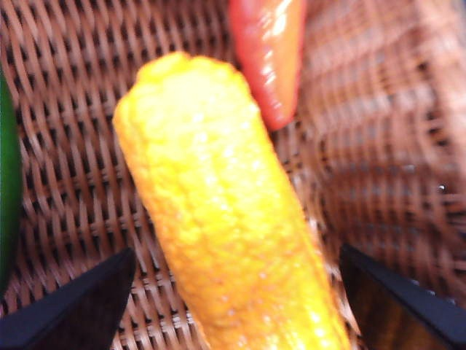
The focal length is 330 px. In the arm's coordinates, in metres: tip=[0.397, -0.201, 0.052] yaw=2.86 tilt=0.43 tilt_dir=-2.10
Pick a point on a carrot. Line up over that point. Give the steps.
Carrot: pixel (270, 51)
Going straight down, the gripper lands at: (241, 255)
Offset right in the picture ≈ 0.010 m
Offset up in the picture ≈ 0.071 m
Picture right, in the arm's axes = (cos(yaw), sin(yaw)) = (cos(2.86), sin(2.86)) = (-0.961, 0.278)
Picture up, in the arm's axes = (-sin(yaw), cos(yaw)) = (-0.278, -0.961)
Move = offset right × picture right + offset up × picture up = 0.010 × (-0.961, 0.278) + 0.071 × (-0.278, -0.961) = (-0.029, -0.065) m
Goal = tip + move = (0.397, -0.201) + (-0.029, -0.065) = (0.368, -0.266) m
Distance to move = √((-0.029)² + (-0.065)²) = 0.071 m
Lined up to begin with (within 0.02 m)? 0.071 ≥ 0.02, so no
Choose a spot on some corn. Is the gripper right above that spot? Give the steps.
Corn: pixel (225, 219)
Going straight down, the gripper lands at: (241, 255)
Offset right in the picture ≈ -0.008 m
Offset up in the picture ≈ 0.015 m
Picture right, in the arm's axes = (cos(yaw), sin(yaw)) = (cos(2.86), sin(2.86)) = (-0.961, 0.278)
Picture up, in the arm's axes = (-sin(yaw), cos(yaw)) = (-0.278, -0.961)
Move = offset right × picture right + offset up × picture up = -0.008 × (-0.961, 0.278) + 0.015 × (-0.278, -0.961) = (0.004, -0.017) m
Goal = tip + move = (0.397, -0.201) + (0.004, -0.017) = (0.401, -0.218) m
Distance to move = √(0.004² + (-0.017)²) = 0.017 m
Lined up (within 0.02 m)? 0.017 < 0.02, so yes
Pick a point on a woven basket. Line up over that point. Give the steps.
Woven basket: pixel (363, 146)
Going straight down, the gripper lands at: (241, 255)
Offset right in the picture ≈ 0.042 m
Offset up in the picture ≈ 0.038 m
Picture right, in the arm's axes = (cos(yaw), sin(yaw)) = (cos(2.86), sin(2.86)) = (-0.961, 0.278)
Picture up, in the arm's axes = (-sin(yaw), cos(yaw)) = (-0.278, -0.961)
Move = offset right × picture right + offset up × picture up = 0.042 × (-0.961, 0.278) + 0.038 × (-0.278, -0.961) = (-0.051, -0.025) m
Goal = tip + move = (0.397, -0.201) + (-0.051, -0.025) = (0.346, -0.226) m
Distance to move = √((-0.051)² + (-0.025)²) = 0.057 m
Lined up to begin with (within 0.02 m)? 0.057 ≥ 0.02, so no
